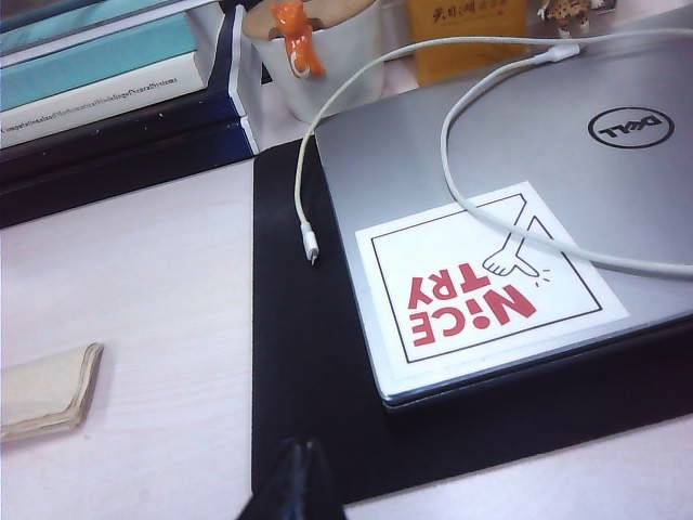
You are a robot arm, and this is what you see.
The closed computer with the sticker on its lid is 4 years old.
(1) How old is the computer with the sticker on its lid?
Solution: 4 years
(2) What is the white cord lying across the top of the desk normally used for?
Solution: Charging or connecting devices
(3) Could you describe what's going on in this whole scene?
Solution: A closed silver Dell laptop with a white and red sticker rests on a black mat on a pale desk, with a white cable draped over it. Books are stacked at the upper left, near a pale container with an orange figurine on it. A folded beige item lies at the left edge.
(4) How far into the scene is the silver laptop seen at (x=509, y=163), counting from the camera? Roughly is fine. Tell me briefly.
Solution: 265 mm.
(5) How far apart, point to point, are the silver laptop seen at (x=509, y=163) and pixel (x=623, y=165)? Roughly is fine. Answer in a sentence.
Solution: The distance is about 54 mm.
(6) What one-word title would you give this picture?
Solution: Workspace
